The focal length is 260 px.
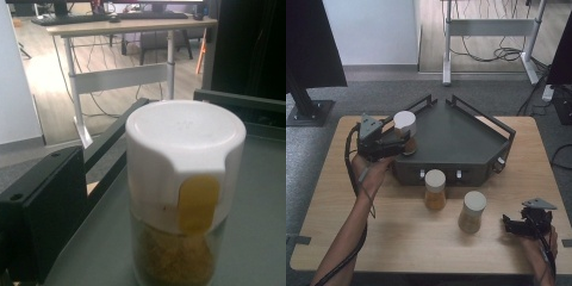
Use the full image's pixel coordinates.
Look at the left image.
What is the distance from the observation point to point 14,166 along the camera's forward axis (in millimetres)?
1642

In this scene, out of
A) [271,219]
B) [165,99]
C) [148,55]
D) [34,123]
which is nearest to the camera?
[271,219]

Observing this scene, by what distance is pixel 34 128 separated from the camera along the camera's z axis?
1.793 metres

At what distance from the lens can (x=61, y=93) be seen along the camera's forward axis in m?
2.613

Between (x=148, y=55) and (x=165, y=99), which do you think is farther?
(x=148, y=55)

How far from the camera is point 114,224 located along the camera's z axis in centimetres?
23.6

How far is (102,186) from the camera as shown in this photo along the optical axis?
0.265m

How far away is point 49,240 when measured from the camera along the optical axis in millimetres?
77

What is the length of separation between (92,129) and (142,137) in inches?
76.98

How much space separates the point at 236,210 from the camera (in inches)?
9.57

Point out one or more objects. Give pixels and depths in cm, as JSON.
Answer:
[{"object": "jar", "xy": [182, 191], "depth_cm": 9.8}]

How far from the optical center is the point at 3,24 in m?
1.481

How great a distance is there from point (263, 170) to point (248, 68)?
1337 millimetres

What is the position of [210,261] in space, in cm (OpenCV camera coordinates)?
(4.0, 7.0, 14.9)

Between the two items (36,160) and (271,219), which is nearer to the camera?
(271,219)

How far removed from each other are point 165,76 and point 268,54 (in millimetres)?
972

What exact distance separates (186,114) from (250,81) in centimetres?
149.7

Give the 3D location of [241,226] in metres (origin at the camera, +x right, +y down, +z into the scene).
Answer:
(0.089, 0.076, 0.226)
